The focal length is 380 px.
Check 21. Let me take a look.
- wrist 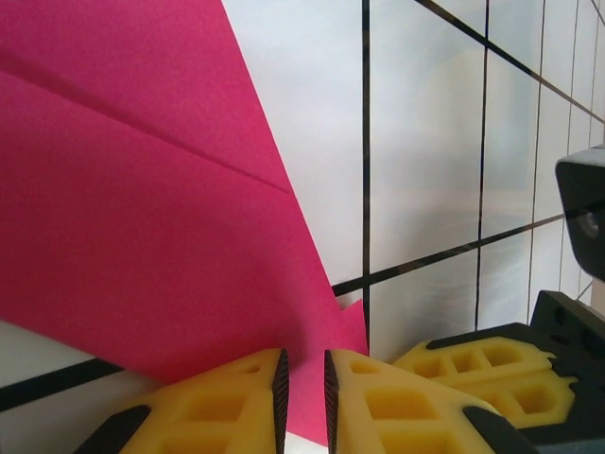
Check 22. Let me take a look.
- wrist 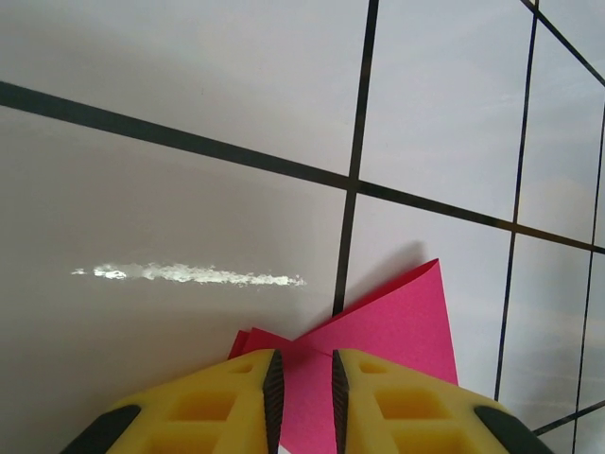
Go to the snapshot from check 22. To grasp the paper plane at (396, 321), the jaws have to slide right.
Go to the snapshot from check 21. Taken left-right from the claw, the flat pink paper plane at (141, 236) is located 3.1 cm left.
